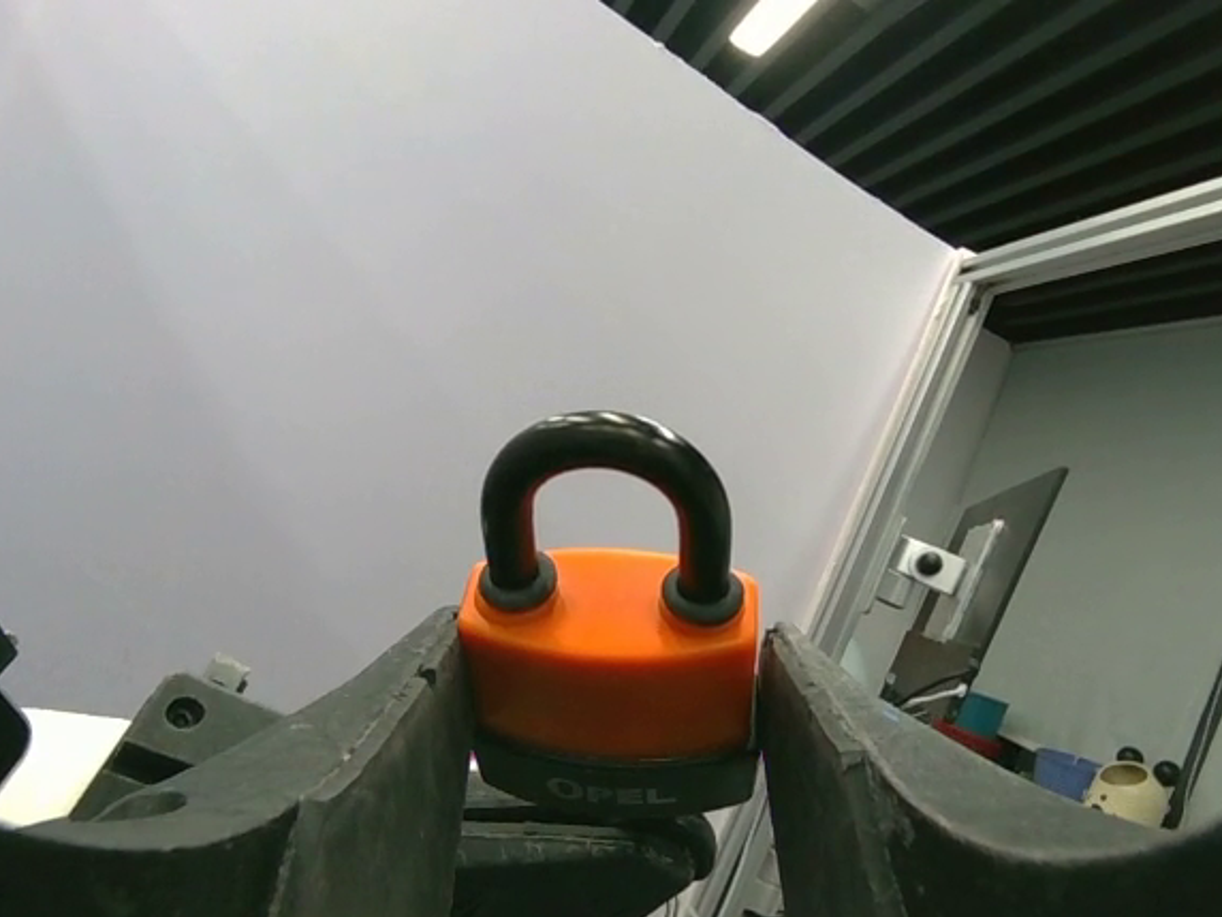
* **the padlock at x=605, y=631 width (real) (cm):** 4.1
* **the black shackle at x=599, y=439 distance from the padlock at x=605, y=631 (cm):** 2.8
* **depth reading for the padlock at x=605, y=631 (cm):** 12.3
